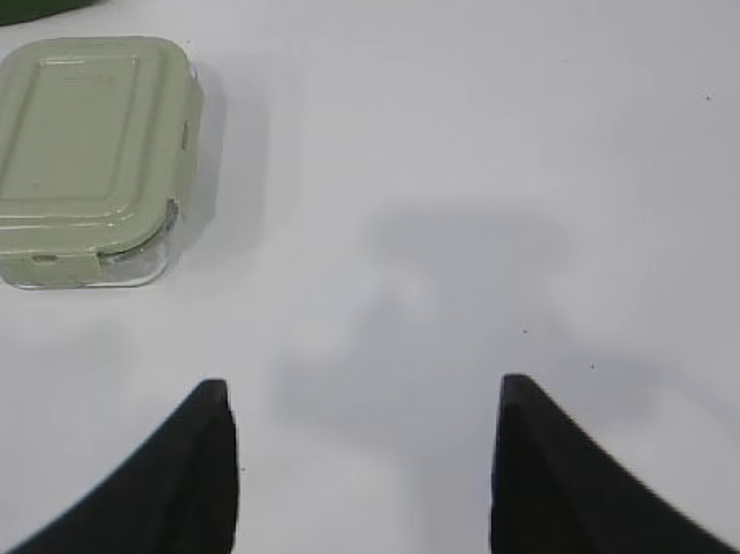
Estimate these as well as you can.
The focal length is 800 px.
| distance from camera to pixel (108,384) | 0.372 m. |
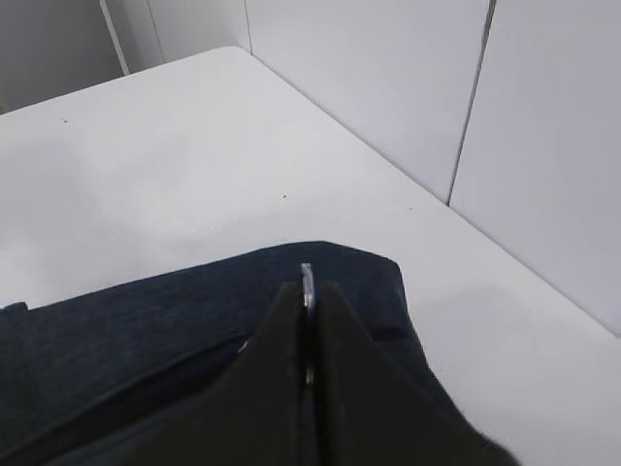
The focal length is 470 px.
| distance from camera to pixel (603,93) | 0.311 m. |
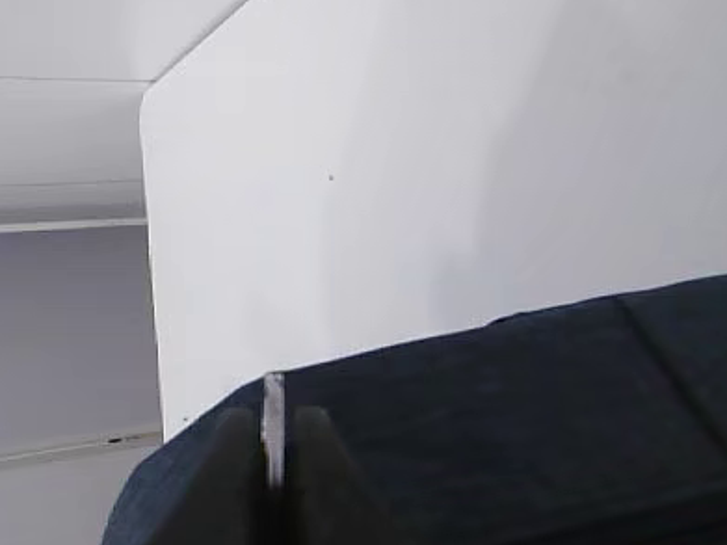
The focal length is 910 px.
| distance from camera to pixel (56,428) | 1.306 m. |
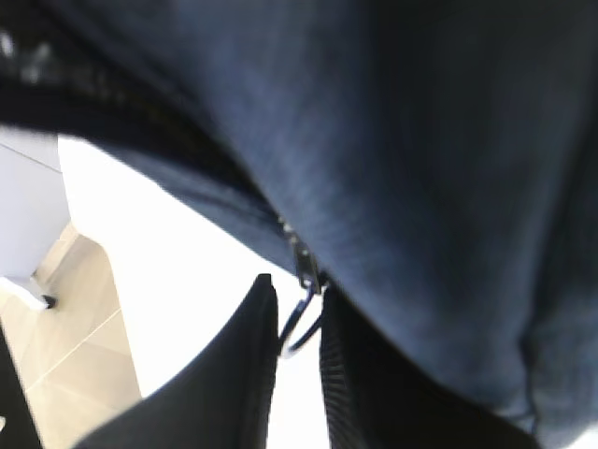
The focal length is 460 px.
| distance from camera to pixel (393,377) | 0.073 m. |
